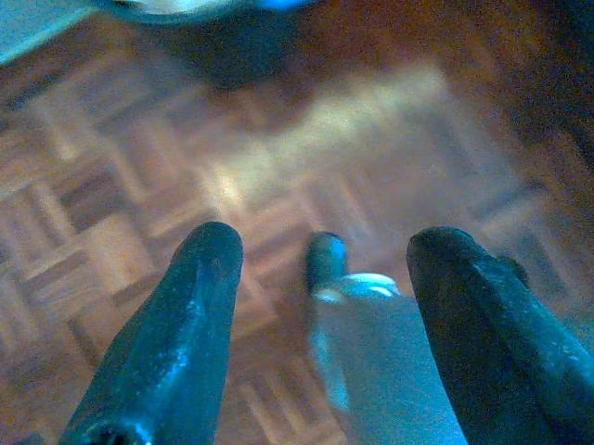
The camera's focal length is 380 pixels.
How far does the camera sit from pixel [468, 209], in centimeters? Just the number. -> 62.2
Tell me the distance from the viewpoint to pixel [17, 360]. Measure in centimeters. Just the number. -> 67.3
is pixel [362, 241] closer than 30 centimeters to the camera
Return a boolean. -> false
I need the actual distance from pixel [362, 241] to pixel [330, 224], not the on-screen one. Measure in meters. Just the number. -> 0.060
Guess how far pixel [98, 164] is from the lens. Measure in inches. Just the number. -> 26.0
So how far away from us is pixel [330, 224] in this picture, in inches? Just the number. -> 25.1
